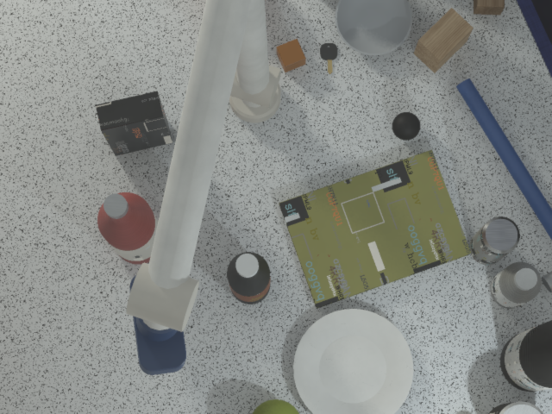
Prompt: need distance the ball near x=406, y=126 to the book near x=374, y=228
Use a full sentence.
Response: Measured in 3D, the distance from the ball near x=406, y=126 to the book near x=374, y=228 is 0.16 metres.

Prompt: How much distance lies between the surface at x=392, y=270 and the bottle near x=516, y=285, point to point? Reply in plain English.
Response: Straight-line distance, the surface at x=392, y=270 to the bottle near x=516, y=285: 0.20 metres.

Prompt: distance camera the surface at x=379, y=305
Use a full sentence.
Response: The camera sees the surface at x=379, y=305 at a depth of 1.98 metres.

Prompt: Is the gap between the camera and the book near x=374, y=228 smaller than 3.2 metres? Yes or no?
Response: yes

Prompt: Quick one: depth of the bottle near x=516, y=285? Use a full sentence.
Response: The distance between the camera and the bottle near x=516, y=285 comes out to 1.86 metres.

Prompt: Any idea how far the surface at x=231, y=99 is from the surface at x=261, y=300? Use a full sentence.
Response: A string stretched from the surface at x=231, y=99 to the surface at x=261, y=300 would measure 0.30 metres.

